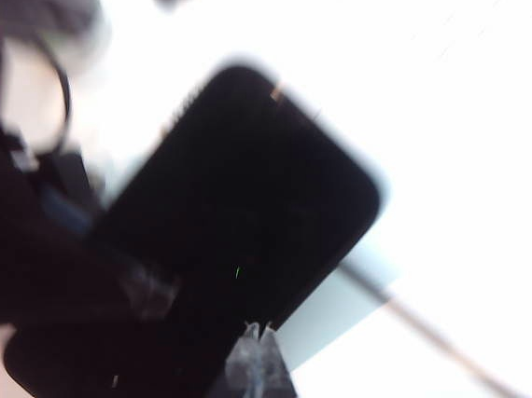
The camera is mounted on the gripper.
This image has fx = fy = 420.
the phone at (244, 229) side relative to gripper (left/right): left
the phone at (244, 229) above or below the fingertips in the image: above
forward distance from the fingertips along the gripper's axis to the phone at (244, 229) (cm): 10.6
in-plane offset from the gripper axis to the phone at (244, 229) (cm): left 2.0, down 5.6
